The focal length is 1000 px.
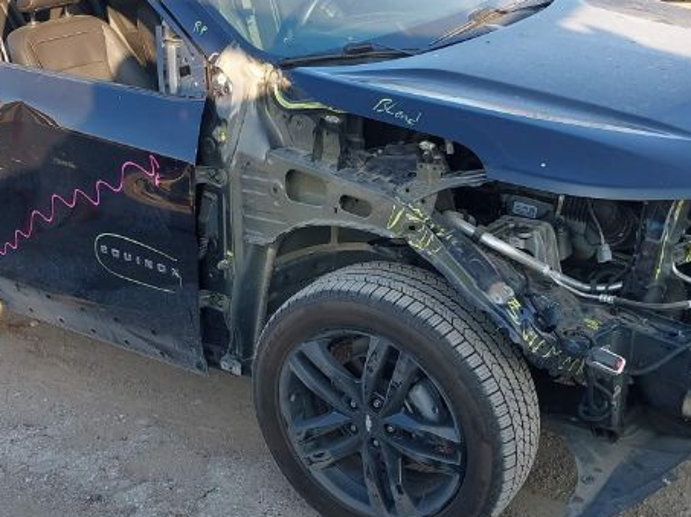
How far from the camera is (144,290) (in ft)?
10.8

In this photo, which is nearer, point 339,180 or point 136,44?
point 339,180

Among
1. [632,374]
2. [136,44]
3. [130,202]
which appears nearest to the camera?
[632,374]

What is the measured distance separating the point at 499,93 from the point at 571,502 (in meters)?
1.13

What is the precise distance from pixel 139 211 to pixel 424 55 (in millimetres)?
1023

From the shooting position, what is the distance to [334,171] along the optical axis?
2838mm

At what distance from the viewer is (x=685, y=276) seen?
2725mm

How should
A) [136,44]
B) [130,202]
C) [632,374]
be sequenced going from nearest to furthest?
[632,374] < [130,202] < [136,44]

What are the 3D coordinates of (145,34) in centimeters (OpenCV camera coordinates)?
(-81, -91, 398)

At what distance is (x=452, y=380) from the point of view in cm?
270

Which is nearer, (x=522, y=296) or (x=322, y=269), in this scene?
(x=522, y=296)

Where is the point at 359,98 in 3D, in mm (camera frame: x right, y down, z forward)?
(37, -447, 2778)

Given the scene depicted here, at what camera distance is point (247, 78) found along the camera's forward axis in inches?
115

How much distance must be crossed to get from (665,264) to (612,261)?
0.58ft

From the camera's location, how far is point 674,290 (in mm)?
2732

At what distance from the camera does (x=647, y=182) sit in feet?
8.16

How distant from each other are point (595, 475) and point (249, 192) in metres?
1.26

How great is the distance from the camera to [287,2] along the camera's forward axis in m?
3.33

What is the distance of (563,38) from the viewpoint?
3.30 metres

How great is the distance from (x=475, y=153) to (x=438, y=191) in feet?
0.50

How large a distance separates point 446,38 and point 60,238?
1.49 meters

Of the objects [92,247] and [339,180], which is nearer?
[339,180]

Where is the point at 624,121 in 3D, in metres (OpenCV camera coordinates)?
(0.73, -0.36, 2.66)
